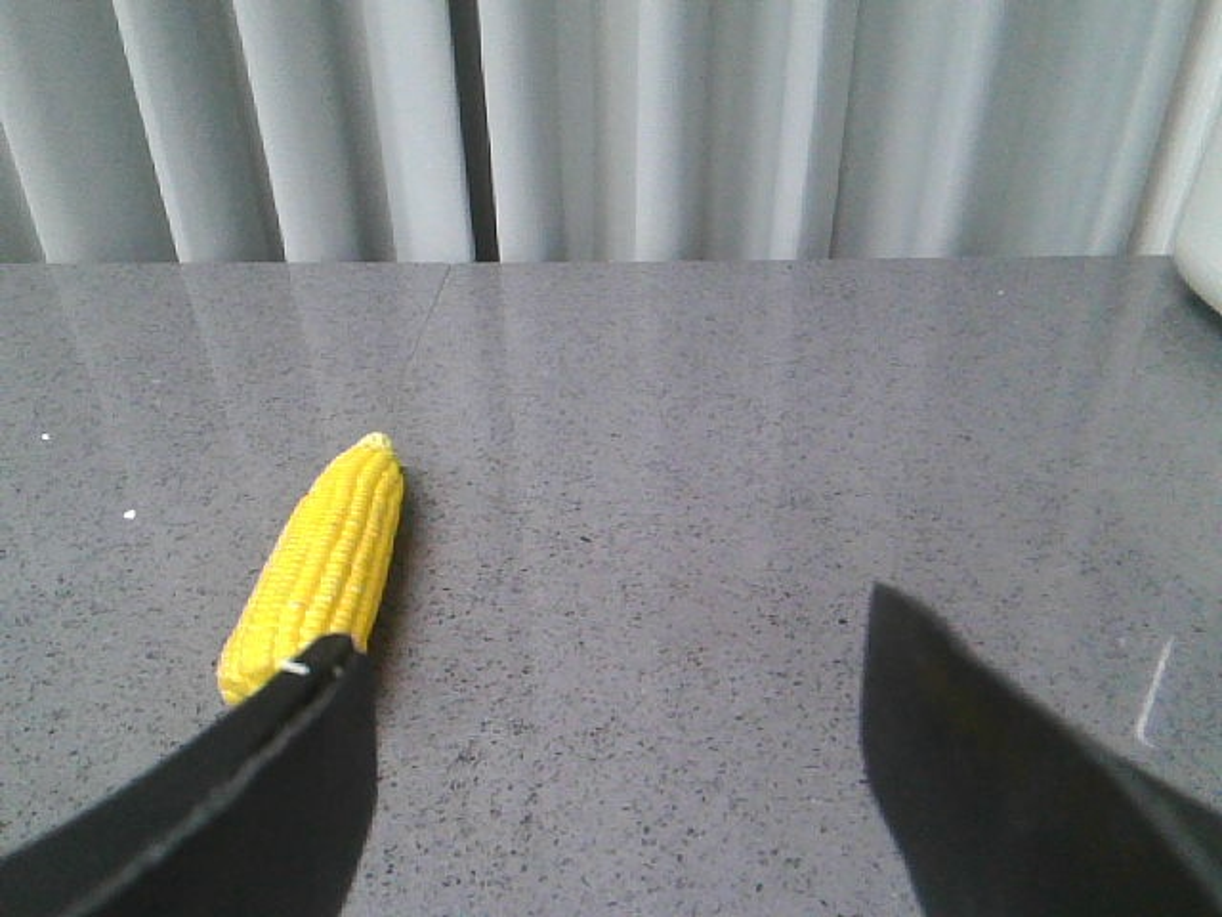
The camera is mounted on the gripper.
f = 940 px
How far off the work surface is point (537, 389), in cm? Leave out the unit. 0.0
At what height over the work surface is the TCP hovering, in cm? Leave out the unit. 19.6
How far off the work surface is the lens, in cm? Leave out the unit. 28.5
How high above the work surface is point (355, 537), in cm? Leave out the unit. 4.2
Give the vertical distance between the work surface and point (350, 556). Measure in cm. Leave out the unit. 4.2
